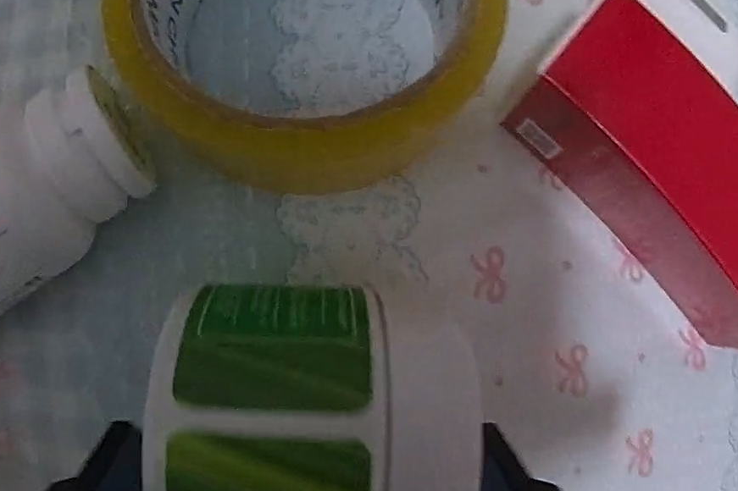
For the glossy red box @ (x=626, y=114) versus the green label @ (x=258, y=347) in the camera frame, the vertical direction is up.
The horizontal direction the green label must move in the image to reach the glossy red box @ (x=626, y=114) is right.
